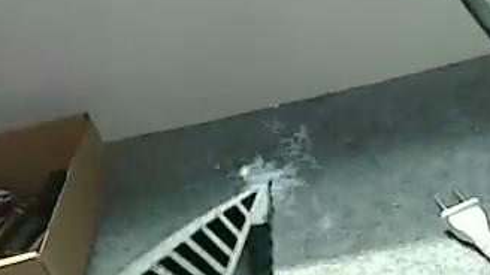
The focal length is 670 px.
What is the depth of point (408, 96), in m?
0.501
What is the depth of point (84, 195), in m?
0.445
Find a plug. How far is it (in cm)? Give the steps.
Position in the image: (463, 217)
Edge pixels: (457, 203), (489, 260)
Apparent span = sqrt((489 - 457)**2 + (260 - 203)**2) = 65 px
Physical span ~ 3.5 cm
Depth = focal length * physical span / apparent span = 670 * 3.5 / 65 = 36.1 cm
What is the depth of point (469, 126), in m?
0.452
